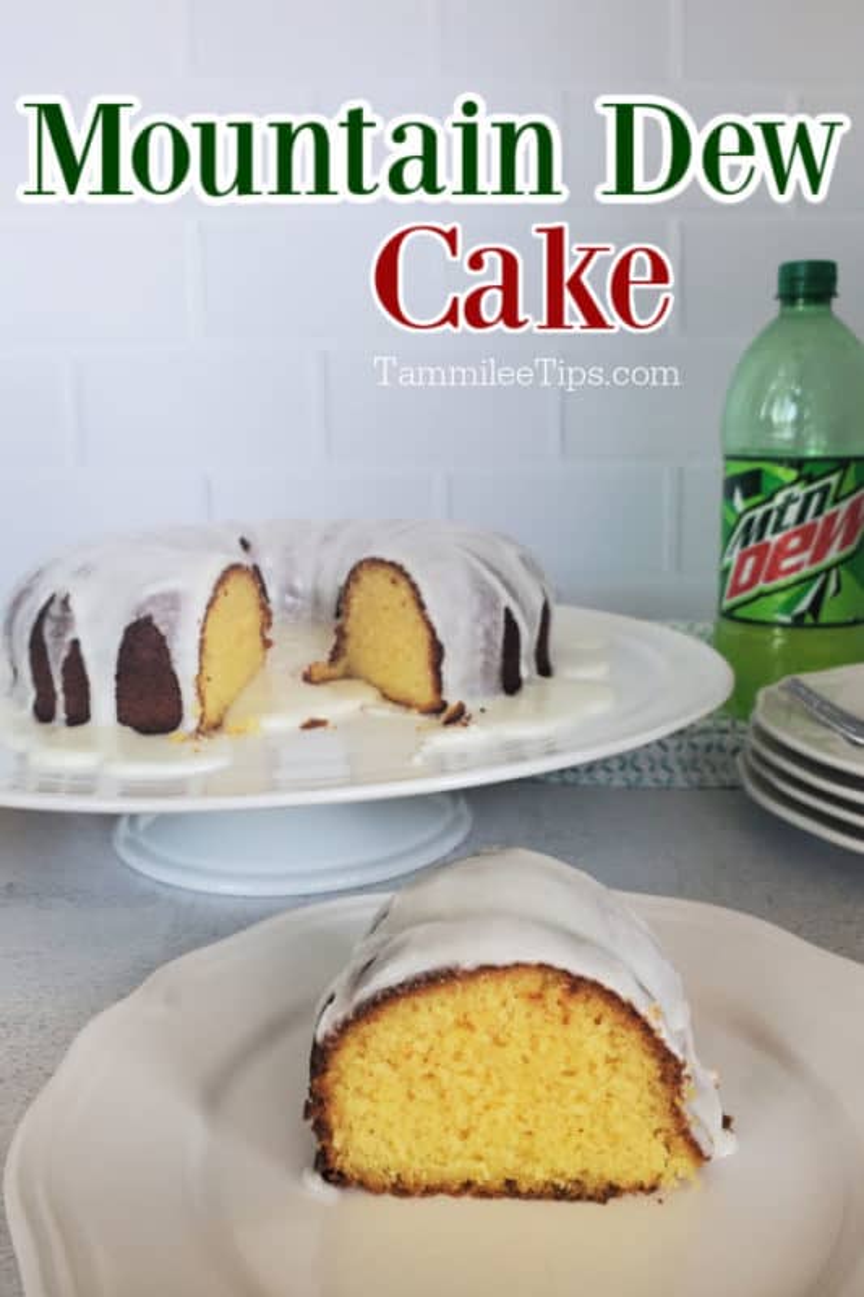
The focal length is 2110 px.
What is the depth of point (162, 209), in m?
1.170
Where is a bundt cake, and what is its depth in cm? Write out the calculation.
Location: (511, 1044)
Endpoints: (316, 1022), (712, 1077)
Apparent size = √((712 - 316)² + (1077 - 1022)²) = 400 px
Physical size ≈ 10.9 cm
Distance = focal length × physical size / apparent size = 2110 × 10.9 / 400 = 57.5 cm
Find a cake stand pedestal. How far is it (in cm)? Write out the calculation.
Location: (292, 845)
Endpoints: (120, 858), (467, 832)
Apparent size = √((467 - 120)² + (858 - 832)²) = 348 px
Physical size ≈ 13.5 cm
Distance = focal length × physical size / apparent size = 2110 × 13.5 / 348 = 81.9 cm
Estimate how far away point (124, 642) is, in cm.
86.1
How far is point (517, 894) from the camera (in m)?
0.592
